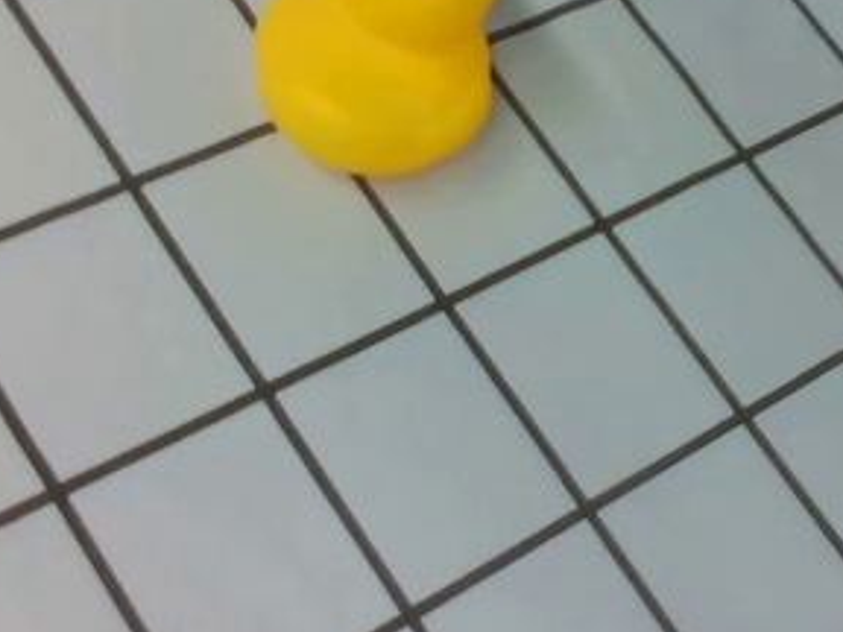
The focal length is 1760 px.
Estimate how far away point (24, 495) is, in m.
0.297
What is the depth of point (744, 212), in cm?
37.1
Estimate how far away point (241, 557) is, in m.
0.302
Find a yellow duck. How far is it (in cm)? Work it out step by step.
Pixel: (370, 42)
Endpoints: (259, 29), (484, 40)
Size in pixels = √((484 - 259)² + (40 - 29)²) = 225 px
Actual size ≈ 4.3 cm
Distance from the camera = focal length · actual size / size in pixels = 1760 · 4.3 / 225 = 33.6 cm
